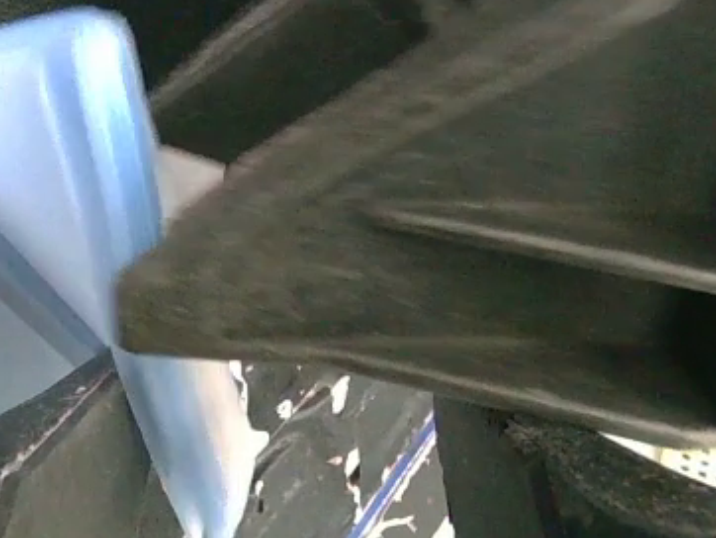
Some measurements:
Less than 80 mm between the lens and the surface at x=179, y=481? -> no
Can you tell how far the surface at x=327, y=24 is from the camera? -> Approximately 12.3 cm.
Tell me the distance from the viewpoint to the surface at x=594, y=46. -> Roughly 7.8 cm.
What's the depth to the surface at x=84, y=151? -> Looks like 10.1 cm.
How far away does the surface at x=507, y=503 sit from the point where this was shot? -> 9.8 cm, roughly.
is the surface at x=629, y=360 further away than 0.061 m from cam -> yes
